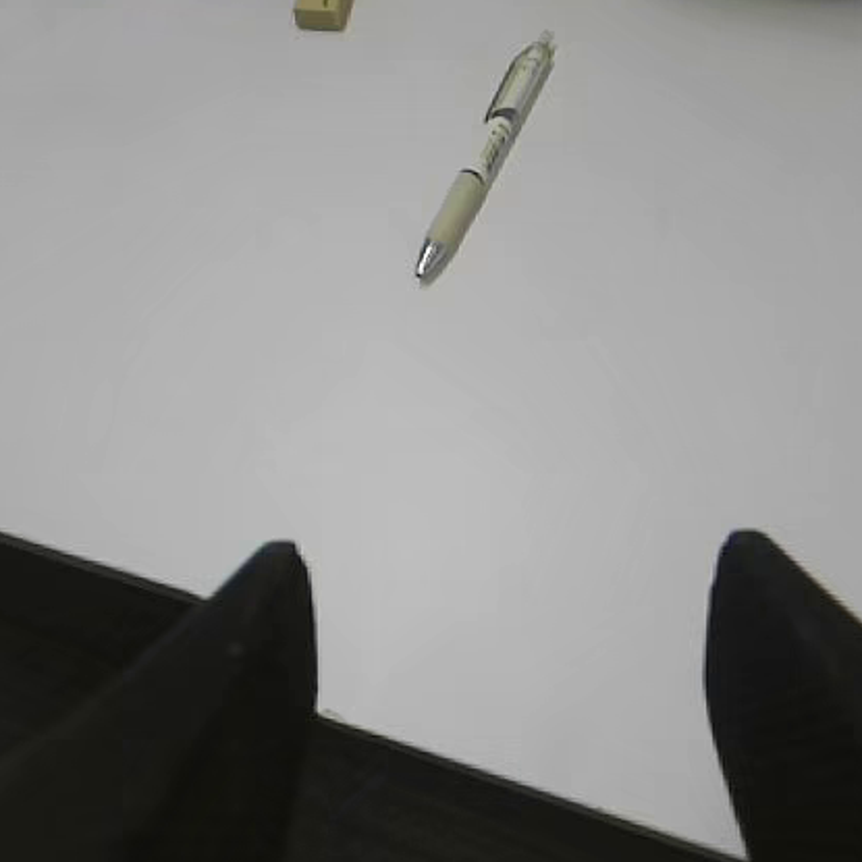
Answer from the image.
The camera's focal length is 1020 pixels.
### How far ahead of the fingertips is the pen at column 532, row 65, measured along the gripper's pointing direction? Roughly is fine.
Roughly 0.37 m.

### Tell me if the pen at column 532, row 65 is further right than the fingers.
yes

